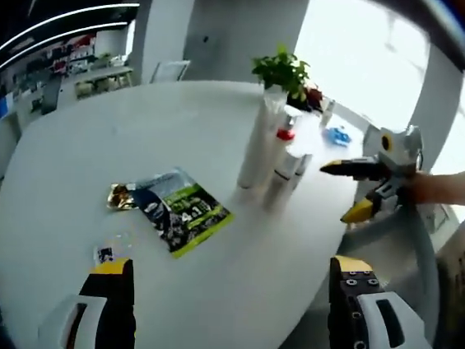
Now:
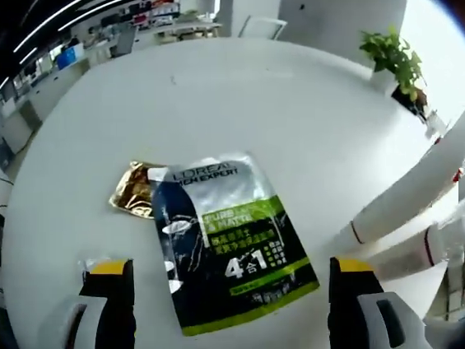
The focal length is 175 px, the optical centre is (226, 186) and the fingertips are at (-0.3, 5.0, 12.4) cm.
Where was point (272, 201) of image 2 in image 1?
[195, 185]
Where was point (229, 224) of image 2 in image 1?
[177, 199]
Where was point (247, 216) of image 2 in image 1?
[184, 193]
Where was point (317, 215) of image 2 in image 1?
[220, 186]
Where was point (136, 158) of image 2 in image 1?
[112, 182]
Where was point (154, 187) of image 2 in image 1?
[131, 193]
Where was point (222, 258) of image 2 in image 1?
[178, 213]
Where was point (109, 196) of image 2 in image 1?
[105, 203]
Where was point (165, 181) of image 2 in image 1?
[137, 189]
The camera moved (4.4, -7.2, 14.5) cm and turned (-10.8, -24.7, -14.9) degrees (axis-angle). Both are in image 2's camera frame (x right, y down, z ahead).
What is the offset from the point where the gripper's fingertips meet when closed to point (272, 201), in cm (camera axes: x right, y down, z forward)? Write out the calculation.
Match in image 1: (195, 185)
Lens distortion: small
Corrected for the turn = (195, 185) rotated by (10.8, 24.7, 14.9) degrees = (277, 153)
Disparity in y = 153 − 201 = -48 px
Pixels from centre = 153 − 186 = -33 px
Depth = (focal length × move down − pixels from centre × move ahead) ÷ disparity = (175 × (-7.2) − (-33) × 14.5) ÷ (-48) = (-1260 − (-478.5)) ÷ (-48) = -781.5 ÷ (-48) = 16.3 cm
Right of the camera ≈ 4.5 cm
Down from the camera ≈ 1.4 cm
Offset = (right, down, depth) − fingertips = (4.5, 1.4, 16.3) − (-0.3, 5.0, 12.4) = (4.8, -3.6, 3.9) cm
Is that point where the fingertips would close? no
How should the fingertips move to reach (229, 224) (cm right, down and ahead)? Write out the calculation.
Match in image 1: (177, 199)
Lens distortion: small
Corrected for the turn = (177, 199) rotated by (10.8, 24.7, 14.9) degrees = (256, 163)
Disparity in y = 163 − 224 = -61 px
Pixels from centre = 163 − 186 = -23 px
Depth = (focal length × move down − pixels from centre × move ahead) ÷ disparity = (175 × (-7.2) − (-23) × 14.5) ÷ (-61) = (-1260 − (-333.5)) ÷ (-61) = -926.5 ÷ (-61) = 15.2 cm
Right of the camera = (x − centre x) × depth ÷ focal length = (229 − 226) × 15.2 ÷ 175 = 0.3 cm
Down from the camera = (y − centre y) × depth ÷ focal length = (224 − 186) × 15.2 ÷ 175 = 3.3 cm
Offset = (right, down, depth) − fingertips = (0.3, 3.3, 15.2) − (-0.3, 5.0, 12.4) = (0.6, -1.7, 2.8) cm
Is that point where the fingertips would close? no
